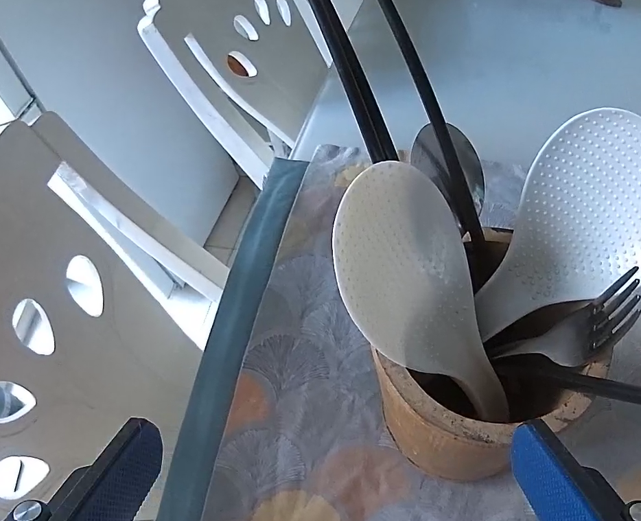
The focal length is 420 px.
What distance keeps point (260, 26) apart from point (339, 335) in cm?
45.5

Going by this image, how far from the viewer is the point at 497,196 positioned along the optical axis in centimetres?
34.2

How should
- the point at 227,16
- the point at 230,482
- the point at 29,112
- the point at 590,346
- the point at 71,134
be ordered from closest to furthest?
1. the point at 590,346
2. the point at 230,482
3. the point at 71,134
4. the point at 227,16
5. the point at 29,112

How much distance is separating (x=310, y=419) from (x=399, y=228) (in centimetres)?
16.6

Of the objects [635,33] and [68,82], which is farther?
[68,82]

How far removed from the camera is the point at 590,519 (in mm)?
57

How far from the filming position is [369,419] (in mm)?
257

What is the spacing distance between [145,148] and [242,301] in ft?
2.706

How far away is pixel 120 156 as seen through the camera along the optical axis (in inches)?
36.02

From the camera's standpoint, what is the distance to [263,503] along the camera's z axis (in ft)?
0.764

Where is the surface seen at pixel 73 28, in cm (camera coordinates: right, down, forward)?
(-51.7, -50.2, 68.0)

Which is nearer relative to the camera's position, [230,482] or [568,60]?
[230,482]

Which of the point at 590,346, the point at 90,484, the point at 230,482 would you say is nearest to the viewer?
the point at 90,484

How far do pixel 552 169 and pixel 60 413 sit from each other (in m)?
0.396

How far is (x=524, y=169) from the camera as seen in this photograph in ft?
1.165

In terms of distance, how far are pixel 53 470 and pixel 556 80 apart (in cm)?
69.6

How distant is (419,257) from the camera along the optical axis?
151 mm

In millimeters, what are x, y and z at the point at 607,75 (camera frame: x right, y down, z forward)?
(390, -268, 445)

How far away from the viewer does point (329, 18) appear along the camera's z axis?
5.17 inches

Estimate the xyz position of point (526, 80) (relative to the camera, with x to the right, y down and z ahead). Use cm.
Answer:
(25.1, -22.9, 44.8)

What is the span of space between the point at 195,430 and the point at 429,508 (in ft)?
0.529

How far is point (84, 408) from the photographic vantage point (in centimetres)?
32.8

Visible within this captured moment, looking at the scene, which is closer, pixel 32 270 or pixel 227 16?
pixel 32 270
